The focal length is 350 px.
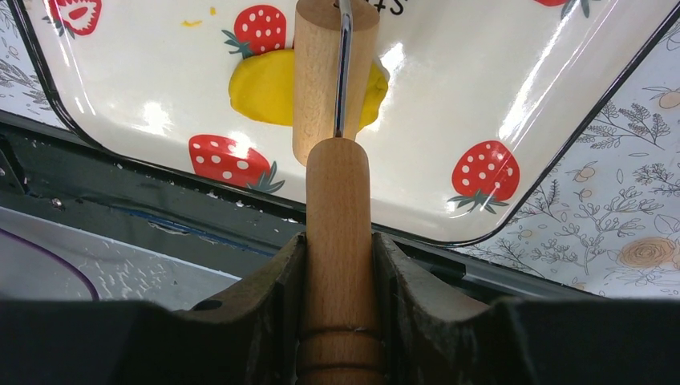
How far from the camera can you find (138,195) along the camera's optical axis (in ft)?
1.099

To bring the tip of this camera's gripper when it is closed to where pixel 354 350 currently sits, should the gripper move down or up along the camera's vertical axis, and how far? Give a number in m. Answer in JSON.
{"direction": "down", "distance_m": 0.029}

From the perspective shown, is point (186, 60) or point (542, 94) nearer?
point (542, 94)

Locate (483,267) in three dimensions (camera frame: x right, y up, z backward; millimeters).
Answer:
(132, -67, -325)

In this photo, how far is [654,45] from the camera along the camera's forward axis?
18.4 centimetres

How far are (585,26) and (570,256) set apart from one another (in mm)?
195

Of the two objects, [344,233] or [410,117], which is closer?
[344,233]

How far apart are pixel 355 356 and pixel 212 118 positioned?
0.213 metres

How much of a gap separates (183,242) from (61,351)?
14.64 inches

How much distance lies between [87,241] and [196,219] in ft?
0.545

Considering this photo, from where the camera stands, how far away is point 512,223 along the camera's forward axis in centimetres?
28.3

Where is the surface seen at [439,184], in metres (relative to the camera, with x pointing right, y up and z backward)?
(0.074, 0.010, -0.267)

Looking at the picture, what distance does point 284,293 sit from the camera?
0.309 feet

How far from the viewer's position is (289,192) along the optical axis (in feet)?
0.981

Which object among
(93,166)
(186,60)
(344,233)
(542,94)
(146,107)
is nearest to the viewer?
(344,233)

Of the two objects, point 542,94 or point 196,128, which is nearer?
point 542,94

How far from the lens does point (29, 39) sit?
0.783 feet

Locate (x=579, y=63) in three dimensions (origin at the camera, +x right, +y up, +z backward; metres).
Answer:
(0.134, 0.076, -0.195)

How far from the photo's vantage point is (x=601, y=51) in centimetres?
18.9

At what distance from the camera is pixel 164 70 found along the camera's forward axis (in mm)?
238

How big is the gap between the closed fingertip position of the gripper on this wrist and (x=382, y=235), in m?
0.021

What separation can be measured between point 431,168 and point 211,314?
21.9cm

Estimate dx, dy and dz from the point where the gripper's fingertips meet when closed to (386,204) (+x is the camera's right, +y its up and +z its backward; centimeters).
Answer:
(3.7, 1.2, -14.1)

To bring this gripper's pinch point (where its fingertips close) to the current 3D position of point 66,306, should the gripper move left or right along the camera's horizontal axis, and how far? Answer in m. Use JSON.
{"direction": "left", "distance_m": 0.026}

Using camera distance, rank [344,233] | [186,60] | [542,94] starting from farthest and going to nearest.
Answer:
[186,60] > [542,94] > [344,233]

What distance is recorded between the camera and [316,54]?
0.531 feet

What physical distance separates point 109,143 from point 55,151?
0.064 m
